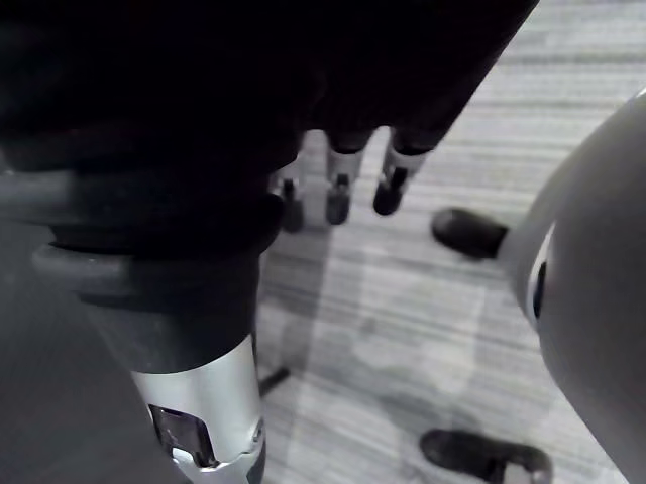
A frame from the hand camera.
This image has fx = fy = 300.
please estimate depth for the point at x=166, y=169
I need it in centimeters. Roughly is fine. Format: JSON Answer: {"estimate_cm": 5}
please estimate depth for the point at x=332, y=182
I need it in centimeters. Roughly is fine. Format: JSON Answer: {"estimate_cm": 16}
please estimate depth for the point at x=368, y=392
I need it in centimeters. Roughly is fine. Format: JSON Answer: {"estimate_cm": 61}
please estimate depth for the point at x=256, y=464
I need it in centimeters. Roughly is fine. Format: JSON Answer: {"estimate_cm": 10}
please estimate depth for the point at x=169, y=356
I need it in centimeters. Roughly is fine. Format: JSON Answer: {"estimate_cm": 7}
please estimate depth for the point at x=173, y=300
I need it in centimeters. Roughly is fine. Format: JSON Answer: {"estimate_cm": 6}
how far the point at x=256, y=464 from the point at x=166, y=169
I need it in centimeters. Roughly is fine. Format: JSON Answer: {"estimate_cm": 10}
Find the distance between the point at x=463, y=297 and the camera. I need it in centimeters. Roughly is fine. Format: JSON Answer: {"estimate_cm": 55}
